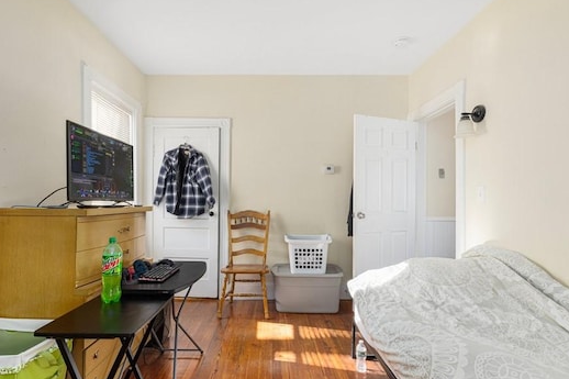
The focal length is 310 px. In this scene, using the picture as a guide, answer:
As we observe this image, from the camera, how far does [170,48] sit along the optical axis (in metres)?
2.91

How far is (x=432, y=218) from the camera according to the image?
3.35 meters

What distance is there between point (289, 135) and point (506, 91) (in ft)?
6.57

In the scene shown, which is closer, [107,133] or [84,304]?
[84,304]

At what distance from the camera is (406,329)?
132 cm

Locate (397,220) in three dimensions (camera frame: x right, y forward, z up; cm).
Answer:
(114, 319, -32)

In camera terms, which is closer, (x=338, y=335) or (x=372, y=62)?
(x=338, y=335)

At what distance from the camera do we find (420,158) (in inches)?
130

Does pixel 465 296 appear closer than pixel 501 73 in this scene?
Yes

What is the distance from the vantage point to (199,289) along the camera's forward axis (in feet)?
11.3

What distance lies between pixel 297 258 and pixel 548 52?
7.72 feet

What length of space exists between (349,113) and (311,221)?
50.1 inches

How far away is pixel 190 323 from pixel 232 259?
736mm

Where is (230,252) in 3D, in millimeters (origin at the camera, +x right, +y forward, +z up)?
(-565, 3217, -656)

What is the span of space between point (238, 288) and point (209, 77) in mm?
2356

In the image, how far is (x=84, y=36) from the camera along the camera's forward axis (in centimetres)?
239

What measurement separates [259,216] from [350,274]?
1204 millimetres

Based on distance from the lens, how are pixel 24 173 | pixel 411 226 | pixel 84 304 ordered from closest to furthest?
pixel 84 304 < pixel 24 173 < pixel 411 226

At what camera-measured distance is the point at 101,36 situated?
8.62 feet

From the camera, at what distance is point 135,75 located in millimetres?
3261

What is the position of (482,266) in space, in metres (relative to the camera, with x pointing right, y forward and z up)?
(1.12, 1.77, -0.44)

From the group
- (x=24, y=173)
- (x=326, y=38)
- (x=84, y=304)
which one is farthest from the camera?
(x=326, y=38)

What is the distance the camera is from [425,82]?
3142mm
